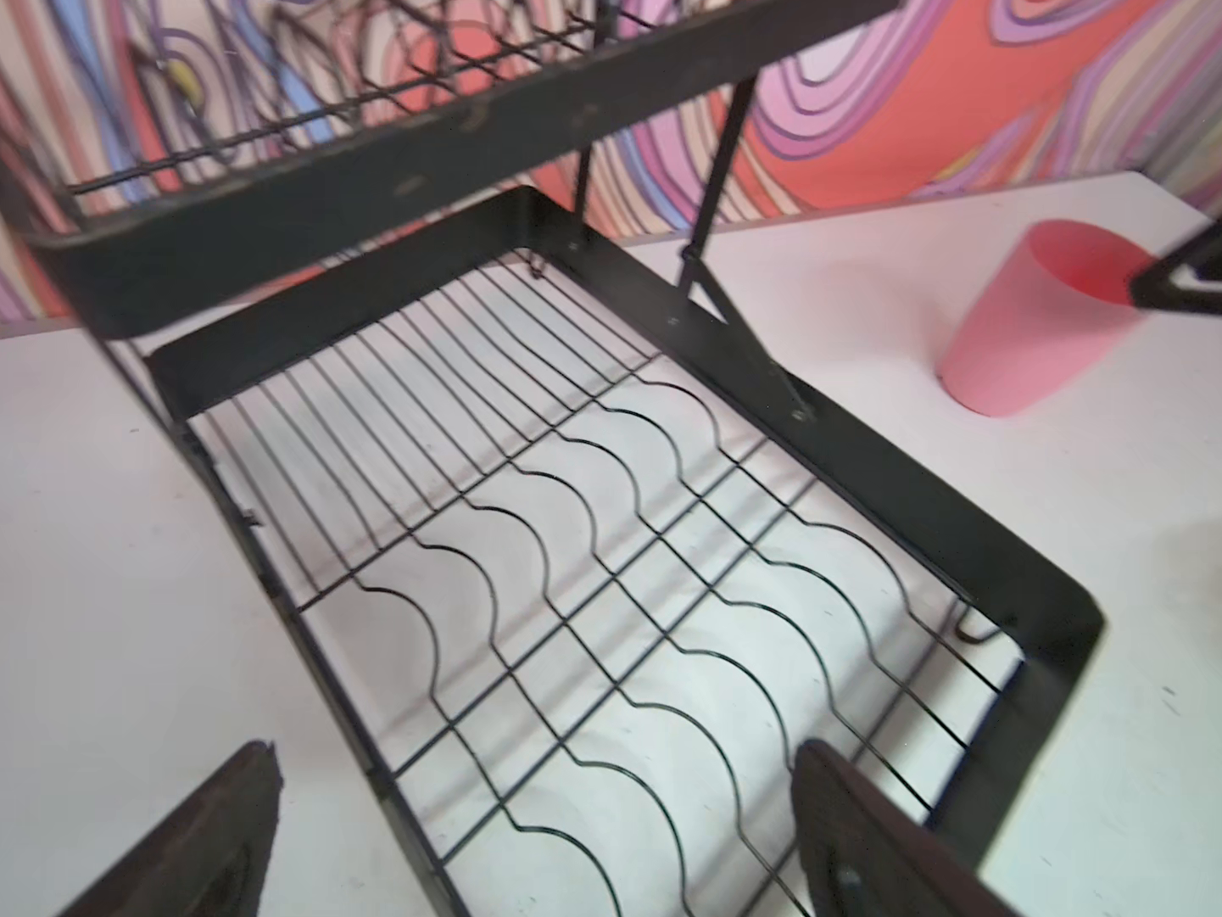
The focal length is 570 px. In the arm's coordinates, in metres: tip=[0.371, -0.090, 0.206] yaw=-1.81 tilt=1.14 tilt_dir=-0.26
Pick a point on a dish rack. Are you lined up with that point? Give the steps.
Dish rack: at (950, 527)
Spot straight below the gripper: (513, 878)
Offset right in the picture ≈ 0.219 m
Offset up in the picture ≈ 0.132 m
Picture right, in the arm's axes = (cos(yaw), sin(yaw)) = (cos(-1.81), sin(-1.81)) = (-0.237, -0.972)
Picture up, in the arm's axes = (-sin(yaw), cos(yaw)) = (0.972, -0.237)
Move = offset right * picture right + offset up * picture up = 0.219 * (-0.237, -0.972) + 0.132 * (0.972, -0.237) = (0.076, -0.244) m
Goal = tip + move = (0.371, -0.090) + (0.076, -0.244) = (0.447, -0.334) m
Length of the move = sqrt(0.076^2 + (-0.244)^2) = 0.256 m
Lined up (within 0.02 m)? 0.256 >= 0.02, so no
